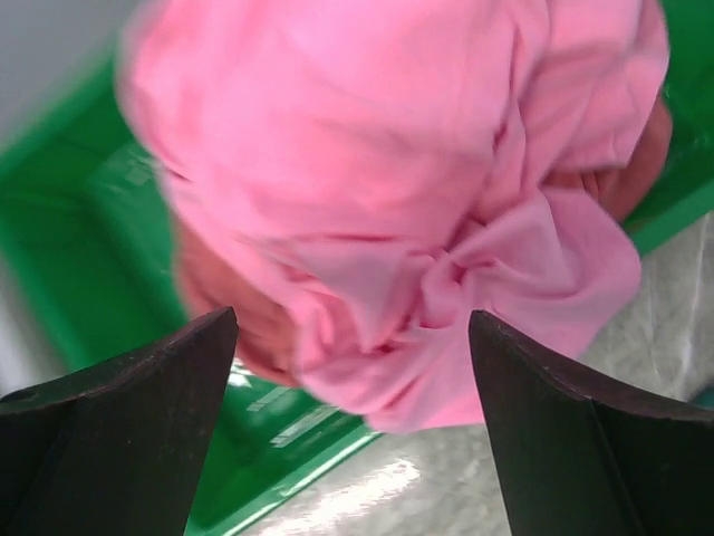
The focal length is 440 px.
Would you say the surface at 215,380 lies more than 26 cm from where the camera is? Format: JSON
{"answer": false}
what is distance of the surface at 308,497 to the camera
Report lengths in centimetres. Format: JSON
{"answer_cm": 28.5}
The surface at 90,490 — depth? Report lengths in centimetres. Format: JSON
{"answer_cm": 7.4}
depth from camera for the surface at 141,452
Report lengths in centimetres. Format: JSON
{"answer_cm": 9.0}
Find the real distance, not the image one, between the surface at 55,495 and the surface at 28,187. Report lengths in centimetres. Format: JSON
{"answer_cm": 25.9}
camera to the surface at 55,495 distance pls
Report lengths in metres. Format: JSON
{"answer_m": 0.067}
